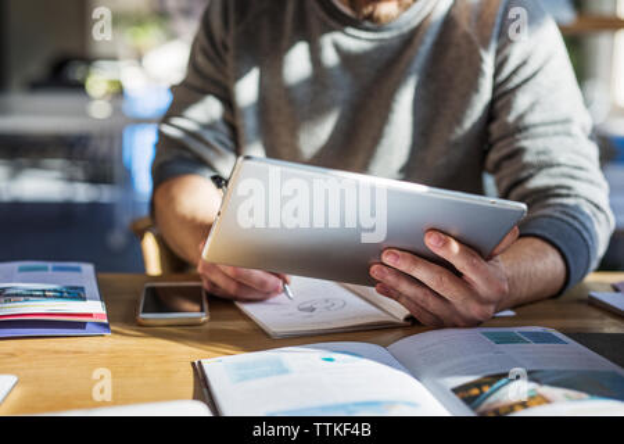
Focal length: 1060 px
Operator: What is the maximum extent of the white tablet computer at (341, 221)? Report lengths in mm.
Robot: 243 mm.
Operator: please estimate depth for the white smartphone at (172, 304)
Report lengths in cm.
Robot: 94.0 cm.
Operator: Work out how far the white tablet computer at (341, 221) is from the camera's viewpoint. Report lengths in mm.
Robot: 836 mm.
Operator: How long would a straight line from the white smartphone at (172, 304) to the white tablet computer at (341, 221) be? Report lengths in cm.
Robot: 19.4 cm.
